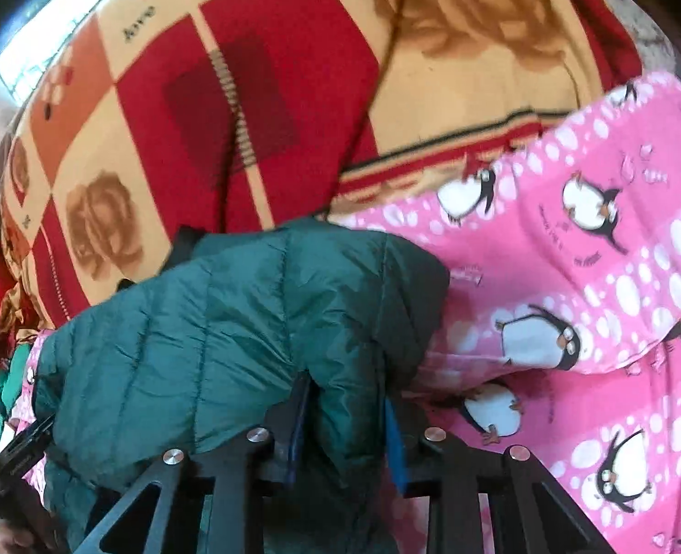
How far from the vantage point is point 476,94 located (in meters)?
0.18

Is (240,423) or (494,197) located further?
(494,197)

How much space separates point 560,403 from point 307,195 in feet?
0.77

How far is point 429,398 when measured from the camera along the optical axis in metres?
0.14

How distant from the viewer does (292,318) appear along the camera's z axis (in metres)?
0.12

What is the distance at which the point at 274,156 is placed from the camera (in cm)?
22.3

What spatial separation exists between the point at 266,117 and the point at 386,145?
0.10 m

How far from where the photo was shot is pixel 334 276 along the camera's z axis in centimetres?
12.4

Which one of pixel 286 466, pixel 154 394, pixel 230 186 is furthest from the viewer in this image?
pixel 230 186

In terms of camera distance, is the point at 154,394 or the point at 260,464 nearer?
the point at 260,464

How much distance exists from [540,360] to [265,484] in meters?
0.14

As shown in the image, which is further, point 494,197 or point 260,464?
point 494,197

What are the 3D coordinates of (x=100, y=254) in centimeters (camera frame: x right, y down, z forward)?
(-33.6, -4.4, 29.2)

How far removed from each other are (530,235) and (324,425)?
0.550 ft

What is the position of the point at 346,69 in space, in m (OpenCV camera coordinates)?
(0.005, -0.173, 0.188)

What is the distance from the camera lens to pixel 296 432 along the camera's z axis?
73 millimetres

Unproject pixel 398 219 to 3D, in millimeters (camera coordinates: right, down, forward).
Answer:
(42, -43, 204)

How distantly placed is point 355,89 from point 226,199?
150mm

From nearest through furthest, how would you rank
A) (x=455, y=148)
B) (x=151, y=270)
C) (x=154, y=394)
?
(x=154, y=394) → (x=455, y=148) → (x=151, y=270)

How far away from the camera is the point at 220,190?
23.9 cm

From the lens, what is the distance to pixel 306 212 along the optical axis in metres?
0.23

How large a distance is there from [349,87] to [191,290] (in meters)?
0.19

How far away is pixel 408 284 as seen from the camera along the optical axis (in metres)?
0.13
